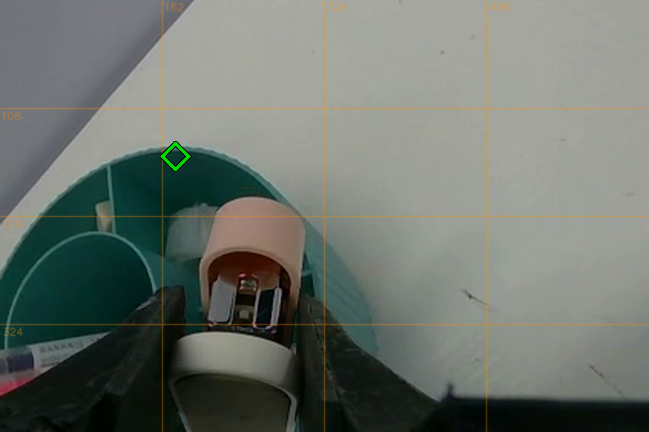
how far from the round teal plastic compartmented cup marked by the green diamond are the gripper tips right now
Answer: The round teal plastic compartmented cup marked by the green diamond lies roughly 103 mm from the fingertips.
